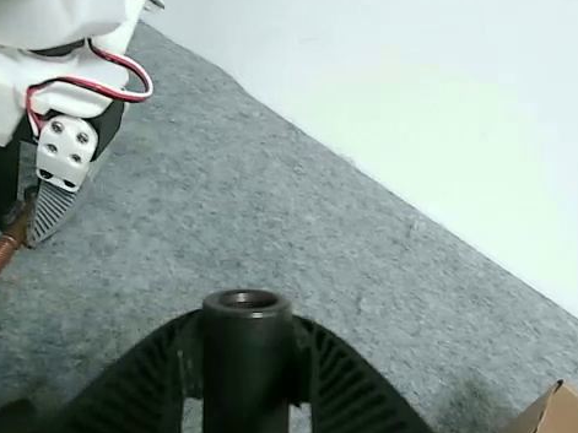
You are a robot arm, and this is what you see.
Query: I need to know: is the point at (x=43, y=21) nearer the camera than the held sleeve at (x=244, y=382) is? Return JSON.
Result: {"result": false}
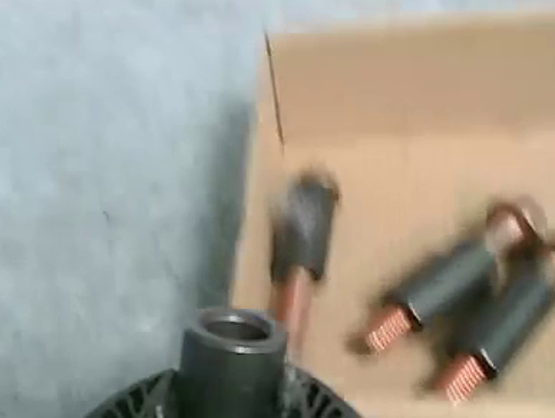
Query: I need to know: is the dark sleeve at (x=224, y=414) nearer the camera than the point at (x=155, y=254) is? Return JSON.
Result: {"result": true}
